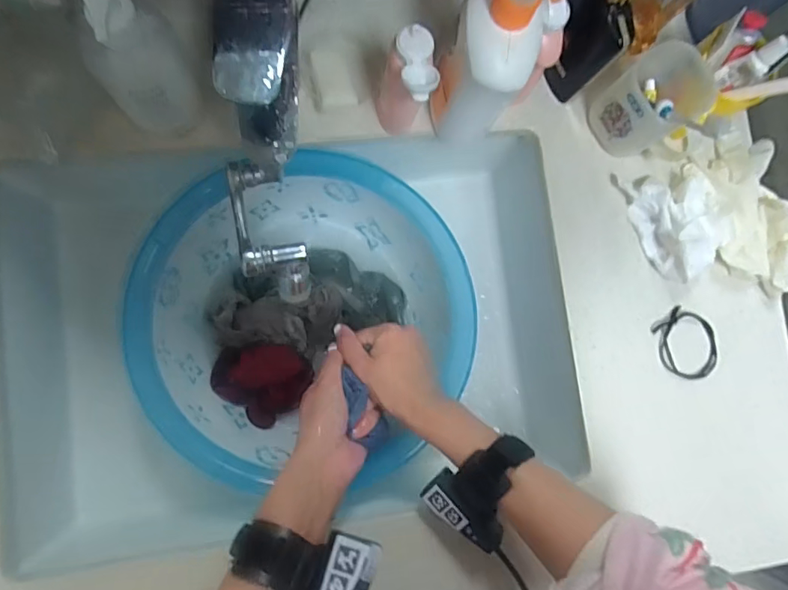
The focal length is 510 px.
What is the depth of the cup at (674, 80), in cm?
47.6
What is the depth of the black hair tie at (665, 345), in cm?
50.1
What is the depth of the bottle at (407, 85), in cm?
43.0
